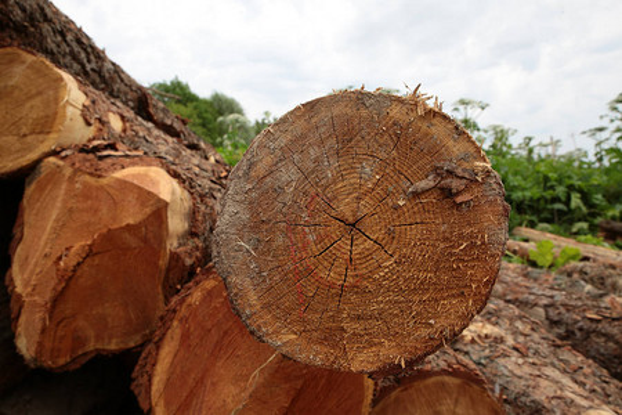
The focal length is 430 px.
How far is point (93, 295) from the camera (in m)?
0.611
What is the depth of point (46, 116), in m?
0.634
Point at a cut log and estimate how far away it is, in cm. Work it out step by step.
Pixel: (361, 233)
Endpoints: (228, 291), (494, 172)
Span in the image = √((494 - 228)² + (291 - 172)²) = 291 px
Real span ≈ 35.0 cm
Depth = focal length × real span / span in the image = 430 × 35.0 / 291 = 51.7 cm
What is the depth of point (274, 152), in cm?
52.7
